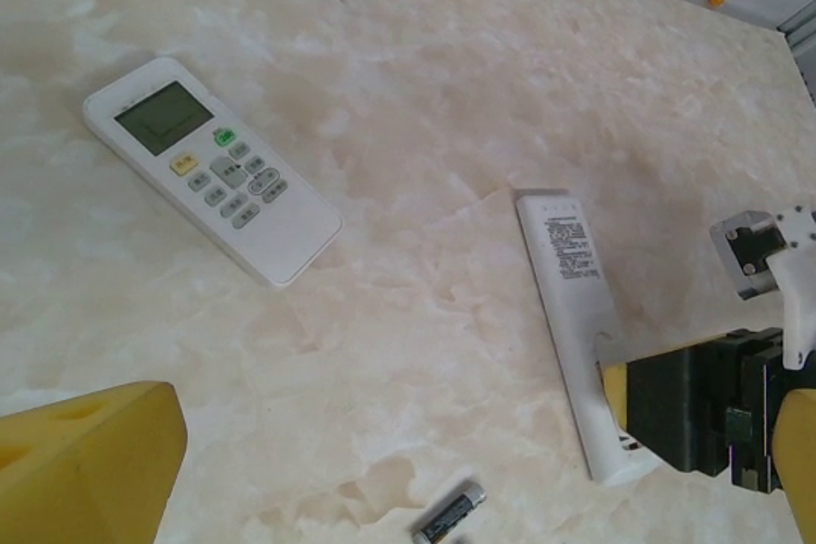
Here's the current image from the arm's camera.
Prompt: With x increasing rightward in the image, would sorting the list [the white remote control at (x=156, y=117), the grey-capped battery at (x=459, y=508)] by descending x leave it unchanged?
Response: No

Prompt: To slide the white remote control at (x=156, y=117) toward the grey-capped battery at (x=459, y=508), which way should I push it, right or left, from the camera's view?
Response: Right

